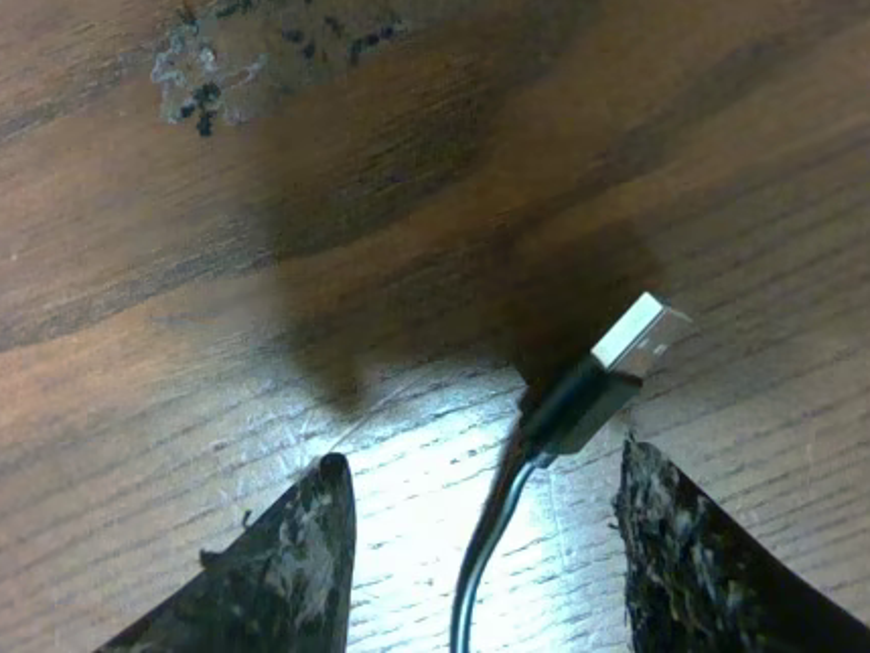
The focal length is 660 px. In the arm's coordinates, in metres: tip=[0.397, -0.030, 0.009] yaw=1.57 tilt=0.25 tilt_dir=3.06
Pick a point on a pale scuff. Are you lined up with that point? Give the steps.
Pale scuff: pixel (266, 15)
Going straight down, the gripper lands at: (467, 462)
Gap right in the image ≈ -0.030 m
Gap up in the image ≈ 0.073 m
Image right, in the arm's axes = (cos(yaw), sin(yaw)) = (cos(1.57), sin(1.57)) = (0.001, 1.000)
Image up, in the arm's axes = (-sin(yaw), cos(yaw)) = (-1.000, 0.001)
Move = gap right × image right + gap up × image up = -0.030 × (0.001, 1.000) + 0.073 × (-1.000, 0.001) = (-0.073, -0.030) m
Target = tip + move = (0.397, -0.030) + (-0.073, -0.030) = (0.324, -0.060) m
Distance to move = √((-0.073)² + (-0.030)²) = 0.079 m
Lined up (within 0.02 m)? 0.079 ≥ 0.02, so no
